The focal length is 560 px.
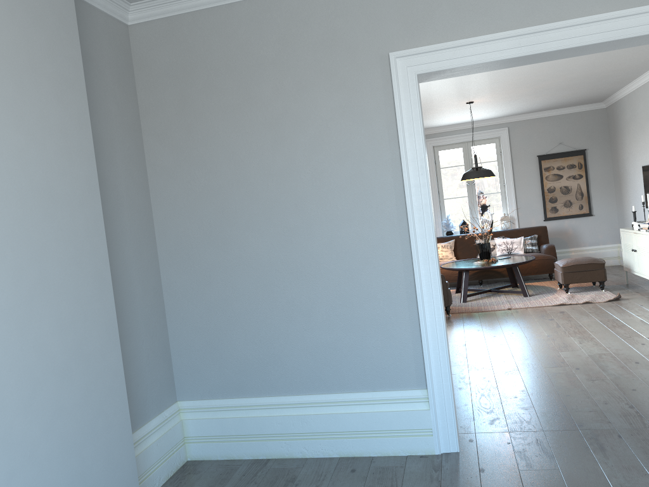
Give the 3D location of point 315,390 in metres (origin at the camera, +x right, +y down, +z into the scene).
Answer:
(-0.05, 0.88, 3.26)

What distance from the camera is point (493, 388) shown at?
4.06 meters

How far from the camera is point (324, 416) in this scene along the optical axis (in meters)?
3.21

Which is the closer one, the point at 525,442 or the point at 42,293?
the point at 42,293

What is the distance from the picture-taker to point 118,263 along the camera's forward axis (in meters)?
3.02

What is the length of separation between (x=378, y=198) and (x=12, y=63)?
6.03ft

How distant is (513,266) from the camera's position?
7.44 m

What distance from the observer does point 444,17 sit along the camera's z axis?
2.98 m

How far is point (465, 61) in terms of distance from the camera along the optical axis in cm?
295

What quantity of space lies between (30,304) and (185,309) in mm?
1444

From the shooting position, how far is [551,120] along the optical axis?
31.5 feet

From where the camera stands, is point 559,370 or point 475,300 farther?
point 475,300

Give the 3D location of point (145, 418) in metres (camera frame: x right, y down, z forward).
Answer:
(-0.99, 0.98, 3.10)

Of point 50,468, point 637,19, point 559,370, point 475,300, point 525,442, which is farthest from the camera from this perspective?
point 475,300

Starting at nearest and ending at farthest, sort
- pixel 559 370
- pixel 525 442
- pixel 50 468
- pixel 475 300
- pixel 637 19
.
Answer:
1. pixel 50 468
2. pixel 637 19
3. pixel 525 442
4. pixel 559 370
5. pixel 475 300

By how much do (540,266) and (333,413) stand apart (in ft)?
20.5

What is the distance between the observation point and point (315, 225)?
320 cm

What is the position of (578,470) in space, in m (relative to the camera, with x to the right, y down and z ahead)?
(1.23, 1.12, 2.72)

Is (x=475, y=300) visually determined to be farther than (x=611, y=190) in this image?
No

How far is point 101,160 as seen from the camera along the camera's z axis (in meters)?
2.97

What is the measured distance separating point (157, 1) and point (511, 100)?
6131 mm

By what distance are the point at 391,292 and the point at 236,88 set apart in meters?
1.47

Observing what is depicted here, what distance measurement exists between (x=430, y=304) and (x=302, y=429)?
3.41 feet
